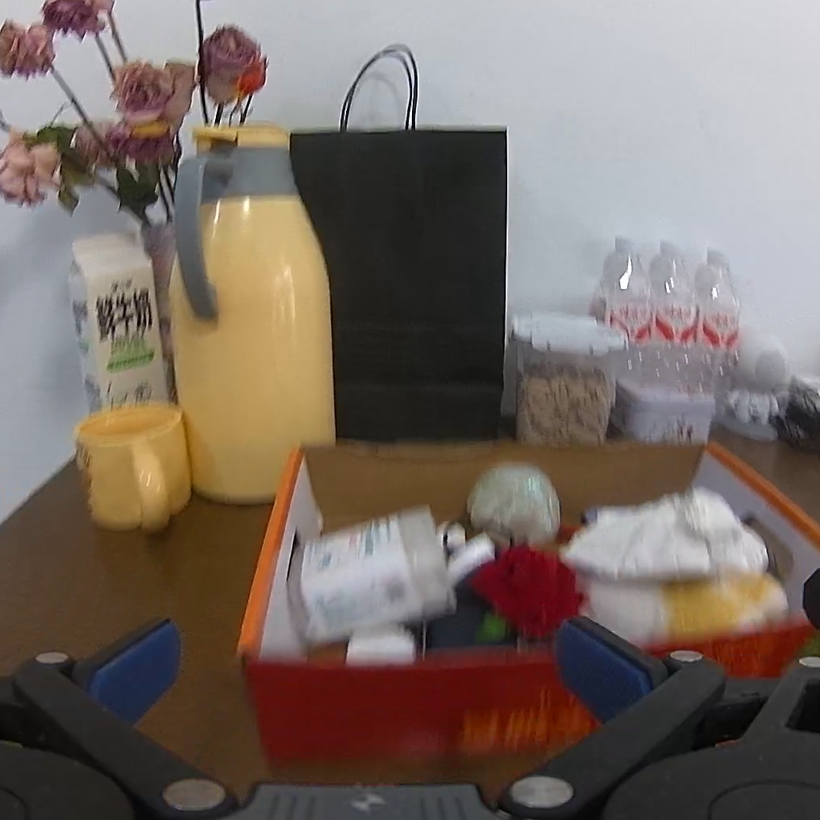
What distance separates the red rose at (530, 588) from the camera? 27.6cm
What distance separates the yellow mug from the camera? 41.9cm
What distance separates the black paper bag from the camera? 53.1cm
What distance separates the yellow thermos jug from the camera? 42.5cm
